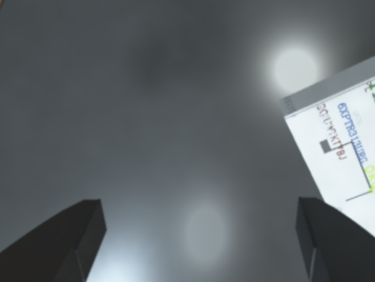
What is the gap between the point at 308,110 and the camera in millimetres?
170

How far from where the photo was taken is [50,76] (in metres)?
0.196

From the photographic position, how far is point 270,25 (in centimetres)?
17.2

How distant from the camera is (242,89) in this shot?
0.190m
